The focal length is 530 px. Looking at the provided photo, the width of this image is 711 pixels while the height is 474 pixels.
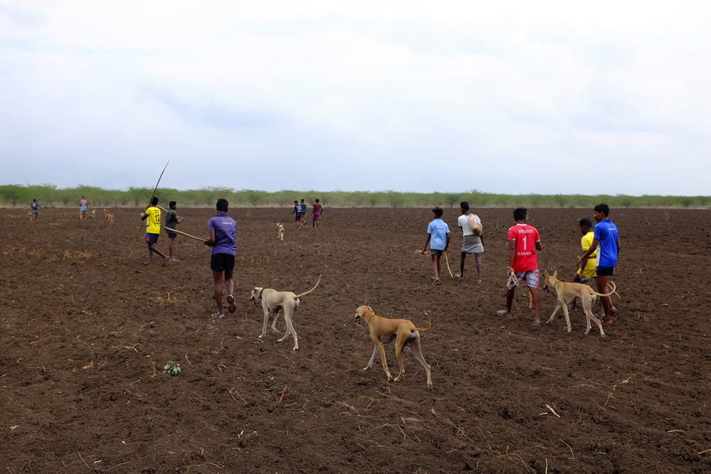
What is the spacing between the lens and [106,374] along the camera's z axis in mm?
6938

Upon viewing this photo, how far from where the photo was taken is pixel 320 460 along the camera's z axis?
15.9 ft

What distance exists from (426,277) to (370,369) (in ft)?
22.6

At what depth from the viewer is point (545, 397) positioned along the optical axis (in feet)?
20.1

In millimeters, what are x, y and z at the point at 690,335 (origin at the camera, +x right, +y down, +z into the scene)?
(5428, 1604, 8633)

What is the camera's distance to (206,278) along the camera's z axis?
1333 cm

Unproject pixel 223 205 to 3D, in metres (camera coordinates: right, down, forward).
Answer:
(-2.34, -0.56, 9.45)

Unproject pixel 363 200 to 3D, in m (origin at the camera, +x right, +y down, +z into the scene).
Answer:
(1.12, -4.97, 72.88)

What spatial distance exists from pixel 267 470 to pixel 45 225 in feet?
89.1

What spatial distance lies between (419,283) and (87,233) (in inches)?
686

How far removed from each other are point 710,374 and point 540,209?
51.3 m

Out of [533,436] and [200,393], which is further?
[200,393]

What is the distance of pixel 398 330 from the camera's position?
6.55 meters

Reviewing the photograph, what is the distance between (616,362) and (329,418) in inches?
167

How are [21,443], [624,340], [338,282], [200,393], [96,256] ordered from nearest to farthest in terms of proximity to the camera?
1. [21,443]
2. [200,393]
3. [624,340]
4. [338,282]
5. [96,256]

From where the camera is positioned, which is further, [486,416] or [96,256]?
[96,256]

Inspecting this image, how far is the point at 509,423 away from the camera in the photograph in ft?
18.1

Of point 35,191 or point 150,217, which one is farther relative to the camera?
point 35,191

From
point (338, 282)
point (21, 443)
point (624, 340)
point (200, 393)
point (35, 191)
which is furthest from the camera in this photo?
point (35, 191)

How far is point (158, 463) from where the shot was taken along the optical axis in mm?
4793

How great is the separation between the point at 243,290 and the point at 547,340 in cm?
678

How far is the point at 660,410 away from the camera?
5781 millimetres

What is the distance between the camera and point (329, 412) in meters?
5.79
